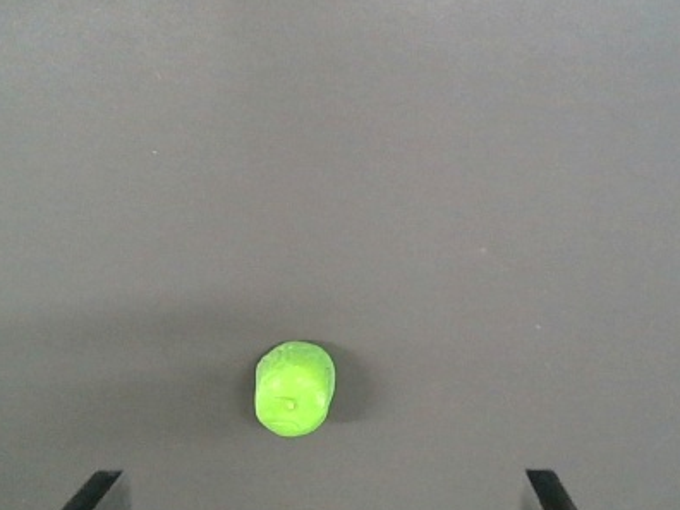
point (71, 129) z distance from camera = 0.563 m
distance camera to point (375, 181) = 0.564 m
point (71, 129) → point (459, 150) length = 0.326 m
real distance point (227, 107) to point (375, 181) = 0.137 m
true distance point (110, 402) to point (7, 145) = 0.246 m
